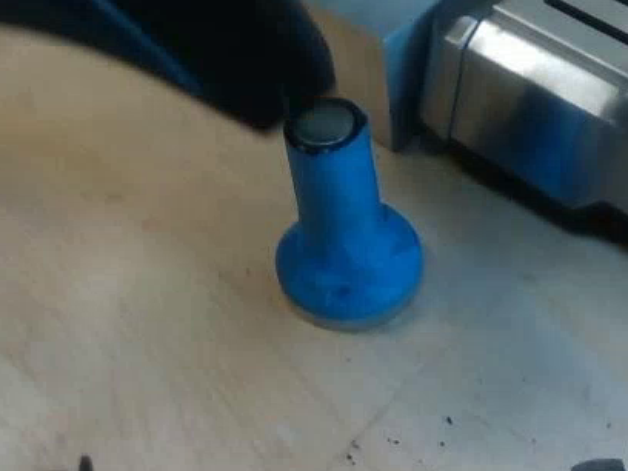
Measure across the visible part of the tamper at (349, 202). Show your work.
Physical size: about 7.5 cm
Edge pixels: (349, 100), (349, 327)
Size in the image = 327 - 100 = 227 px
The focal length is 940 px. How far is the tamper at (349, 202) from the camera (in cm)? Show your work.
Depth = focal length * physical size / size in the image = 940 * 7.5 / 227 = 31.1 cm
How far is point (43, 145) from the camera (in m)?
0.390
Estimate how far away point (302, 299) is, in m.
0.317
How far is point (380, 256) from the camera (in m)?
0.310
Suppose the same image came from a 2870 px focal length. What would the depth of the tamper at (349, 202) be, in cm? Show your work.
Depth = focal length * physical size / size in the image = 2870 * 7.5 / 227 = 94.8 cm
